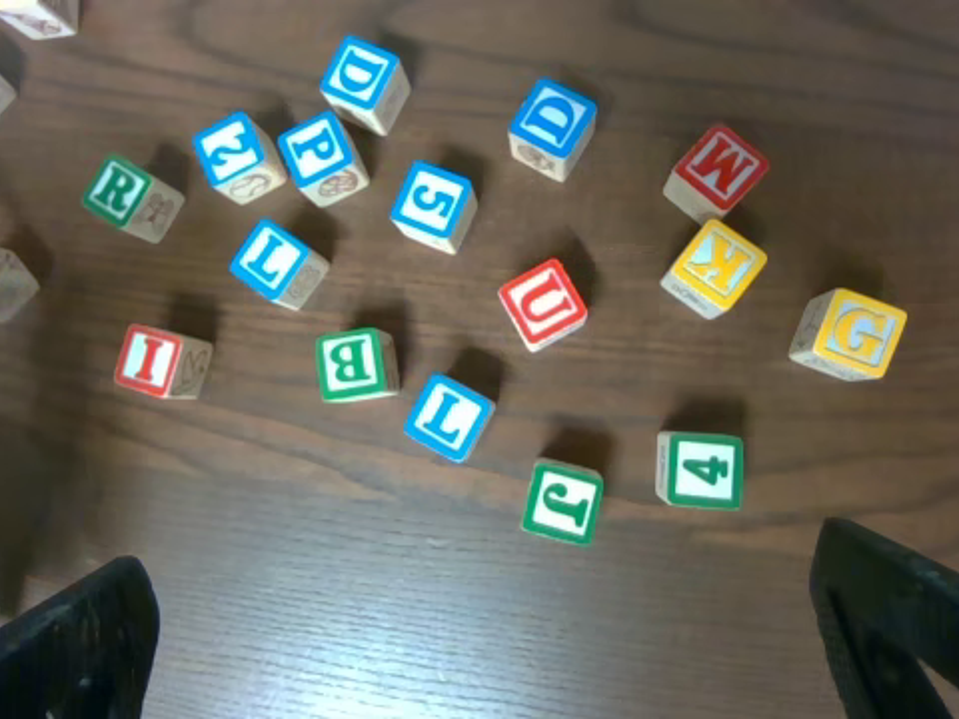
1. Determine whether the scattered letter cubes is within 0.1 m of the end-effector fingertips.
no
